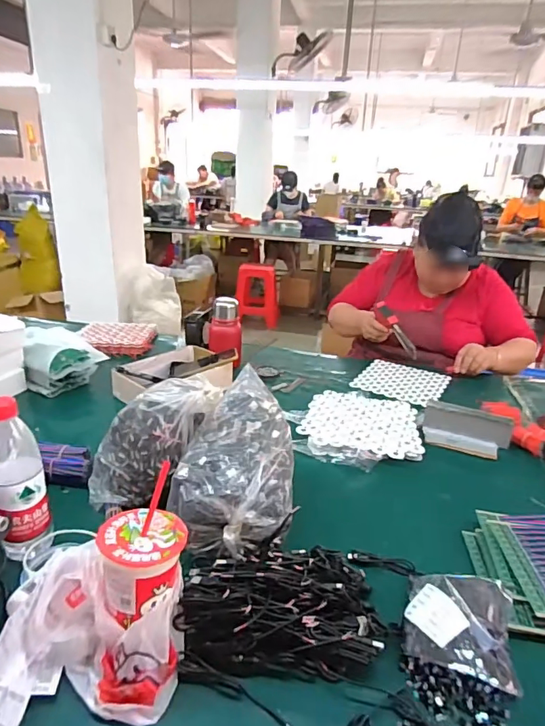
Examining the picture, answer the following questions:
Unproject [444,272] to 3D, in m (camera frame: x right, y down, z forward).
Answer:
(0.501, -0.264, 1.360)

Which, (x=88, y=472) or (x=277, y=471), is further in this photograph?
(x=88, y=472)

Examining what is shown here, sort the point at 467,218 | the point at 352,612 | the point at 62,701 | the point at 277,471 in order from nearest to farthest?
the point at 62,701 → the point at 352,612 → the point at 277,471 → the point at 467,218

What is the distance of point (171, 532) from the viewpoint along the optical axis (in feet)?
1.669

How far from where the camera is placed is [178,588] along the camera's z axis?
0.510 m

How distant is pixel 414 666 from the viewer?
51.6 centimetres

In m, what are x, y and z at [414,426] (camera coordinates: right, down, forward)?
(0.297, 0.133, 0.983)

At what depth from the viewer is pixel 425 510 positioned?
0.783 metres

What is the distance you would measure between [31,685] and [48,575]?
10.0cm

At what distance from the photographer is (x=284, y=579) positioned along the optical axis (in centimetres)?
54.3

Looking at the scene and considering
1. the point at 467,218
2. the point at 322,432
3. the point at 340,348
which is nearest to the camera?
the point at 322,432

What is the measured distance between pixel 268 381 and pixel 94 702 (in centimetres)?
81.4

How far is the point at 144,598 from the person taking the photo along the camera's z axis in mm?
480

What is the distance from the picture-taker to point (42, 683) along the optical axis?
472 mm

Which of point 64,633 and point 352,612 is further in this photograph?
point 352,612

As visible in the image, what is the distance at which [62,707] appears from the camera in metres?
0.460

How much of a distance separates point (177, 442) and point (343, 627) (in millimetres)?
321

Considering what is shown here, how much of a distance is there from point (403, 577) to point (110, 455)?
45.6 centimetres

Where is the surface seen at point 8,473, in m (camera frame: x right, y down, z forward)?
(-0.328, 0.138, 0.582)

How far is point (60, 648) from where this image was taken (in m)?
0.503

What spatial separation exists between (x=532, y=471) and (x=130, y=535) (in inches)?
30.06

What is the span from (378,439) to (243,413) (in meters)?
0.324

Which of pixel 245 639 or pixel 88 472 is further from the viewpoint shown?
pixel 88 472
